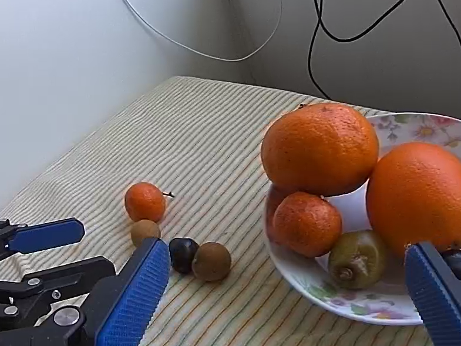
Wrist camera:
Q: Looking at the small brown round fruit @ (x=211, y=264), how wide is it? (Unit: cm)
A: 2.6
